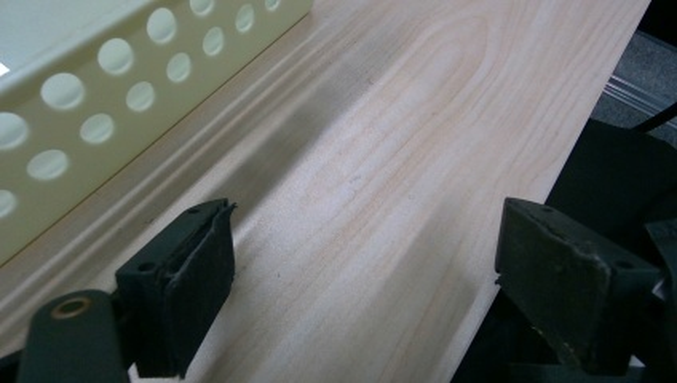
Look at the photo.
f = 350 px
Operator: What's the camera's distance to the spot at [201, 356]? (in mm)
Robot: 95 millimetres
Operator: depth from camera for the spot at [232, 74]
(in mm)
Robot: 134 millimetres
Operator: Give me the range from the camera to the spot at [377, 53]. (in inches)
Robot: 5.9 inches
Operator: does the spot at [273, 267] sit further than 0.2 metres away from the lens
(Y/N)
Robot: N
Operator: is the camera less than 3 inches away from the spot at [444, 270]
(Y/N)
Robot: N
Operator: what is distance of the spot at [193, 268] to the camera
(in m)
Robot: 0.068 metres
